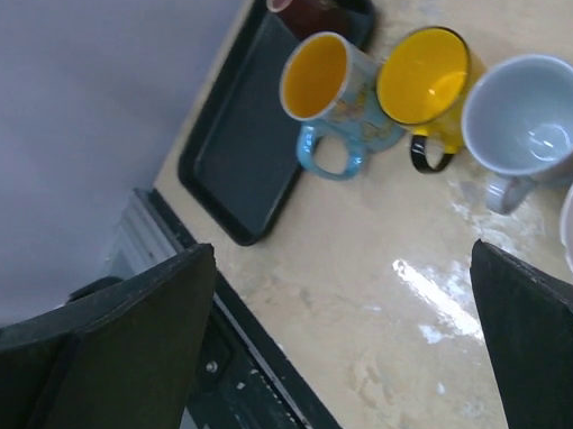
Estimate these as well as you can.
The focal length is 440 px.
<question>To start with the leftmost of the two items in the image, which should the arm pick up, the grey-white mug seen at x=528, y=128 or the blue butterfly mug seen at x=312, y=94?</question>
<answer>The blue butterfly mug</answer>
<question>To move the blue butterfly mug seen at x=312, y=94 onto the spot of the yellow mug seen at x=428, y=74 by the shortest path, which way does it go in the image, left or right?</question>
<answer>Right</answer>
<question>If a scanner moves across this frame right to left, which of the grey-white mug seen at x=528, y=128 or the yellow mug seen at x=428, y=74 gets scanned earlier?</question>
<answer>The grey-white mug</answer>
